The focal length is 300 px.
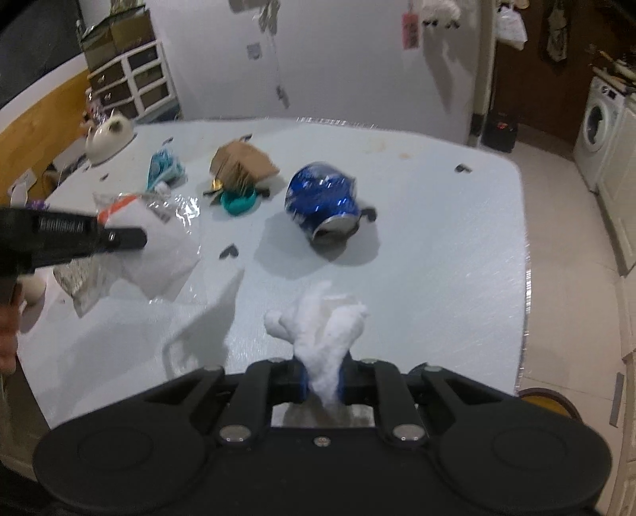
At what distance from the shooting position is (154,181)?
0.456 metres

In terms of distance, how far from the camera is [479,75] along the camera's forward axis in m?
0.552

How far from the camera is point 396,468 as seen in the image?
45 mm

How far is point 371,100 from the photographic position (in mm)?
737

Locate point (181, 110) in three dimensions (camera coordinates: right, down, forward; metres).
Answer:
(-0.640, -0.735, 1.064)

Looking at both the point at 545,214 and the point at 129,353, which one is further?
the point at 545,214

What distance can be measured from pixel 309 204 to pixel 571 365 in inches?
48.90

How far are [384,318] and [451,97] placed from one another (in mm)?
677

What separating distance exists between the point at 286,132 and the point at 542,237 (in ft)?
4.714

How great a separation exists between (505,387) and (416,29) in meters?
0.751

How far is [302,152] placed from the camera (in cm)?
48.3

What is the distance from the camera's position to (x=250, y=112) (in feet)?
3.115

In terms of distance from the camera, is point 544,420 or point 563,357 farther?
point 563,357

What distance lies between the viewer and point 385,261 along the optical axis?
0.316m

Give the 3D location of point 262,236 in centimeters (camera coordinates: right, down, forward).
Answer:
(-7.7, -4.7, 36.1)

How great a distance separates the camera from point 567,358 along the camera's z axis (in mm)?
872

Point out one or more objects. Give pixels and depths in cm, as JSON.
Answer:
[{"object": "white tissue wad", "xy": [318, 325], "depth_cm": 12.2}, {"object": "table", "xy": [437, 258], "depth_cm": 31.0}]

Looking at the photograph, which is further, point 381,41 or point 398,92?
point 398,92
